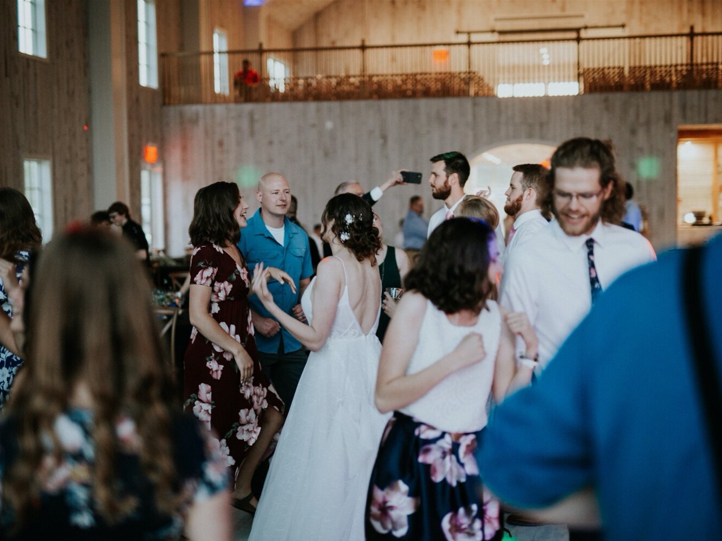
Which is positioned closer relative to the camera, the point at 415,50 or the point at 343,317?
the point at 343,317

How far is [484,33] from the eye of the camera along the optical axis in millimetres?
20801

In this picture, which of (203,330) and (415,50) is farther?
(415,50)

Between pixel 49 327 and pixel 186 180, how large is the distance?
14585 millimetres

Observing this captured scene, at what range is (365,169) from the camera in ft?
49.1

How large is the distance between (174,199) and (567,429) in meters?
15.3

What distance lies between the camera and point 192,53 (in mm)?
14966

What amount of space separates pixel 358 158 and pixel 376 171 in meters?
0.42

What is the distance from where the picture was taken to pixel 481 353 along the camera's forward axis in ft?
7.57

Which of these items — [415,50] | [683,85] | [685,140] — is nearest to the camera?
[683,85]

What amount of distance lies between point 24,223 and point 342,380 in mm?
1593

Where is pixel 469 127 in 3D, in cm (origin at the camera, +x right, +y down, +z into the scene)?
(204, -268, 1469)

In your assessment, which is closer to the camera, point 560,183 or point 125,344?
point 125,344

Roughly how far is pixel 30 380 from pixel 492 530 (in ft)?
4.91

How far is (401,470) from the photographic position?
234 cm

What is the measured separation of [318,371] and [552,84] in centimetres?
1733

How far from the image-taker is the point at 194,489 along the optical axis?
4.72ft

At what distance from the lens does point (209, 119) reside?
15362 mm

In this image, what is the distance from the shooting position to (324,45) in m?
21.3

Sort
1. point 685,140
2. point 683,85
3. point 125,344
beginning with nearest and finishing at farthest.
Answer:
1. point 125,344
2. point 683,85
3. point 685,140

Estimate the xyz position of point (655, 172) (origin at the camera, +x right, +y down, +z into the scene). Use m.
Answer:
(5.38, -1.80, 14.30)

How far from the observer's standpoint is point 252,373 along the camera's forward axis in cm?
404

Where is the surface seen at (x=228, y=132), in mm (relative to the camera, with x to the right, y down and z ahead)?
(-2579, -2680, 15281)
